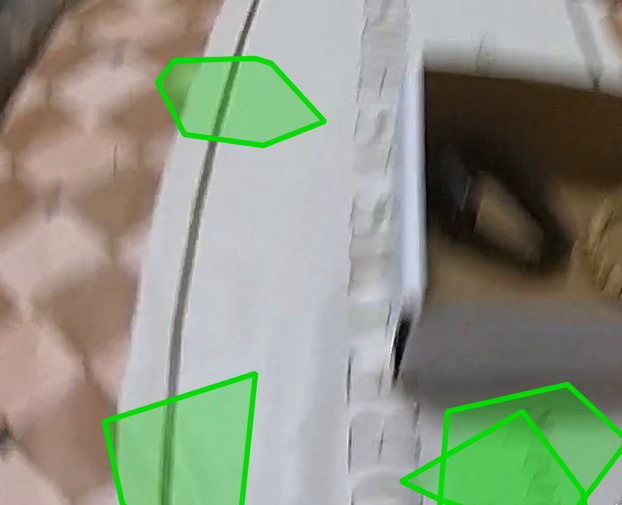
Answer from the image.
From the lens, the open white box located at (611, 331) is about 16.9 cm away.
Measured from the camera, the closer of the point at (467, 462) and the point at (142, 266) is the point at (467, 462).
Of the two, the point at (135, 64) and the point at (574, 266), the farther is the point at (135, 64).
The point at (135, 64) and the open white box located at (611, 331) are 31.2 cm apart.
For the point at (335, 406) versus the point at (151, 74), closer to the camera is the point at (335, 406).
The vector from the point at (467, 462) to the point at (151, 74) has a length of 28.4 cm.
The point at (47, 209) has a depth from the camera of 28.5 cm.
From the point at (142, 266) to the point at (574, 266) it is 20.4 cm.
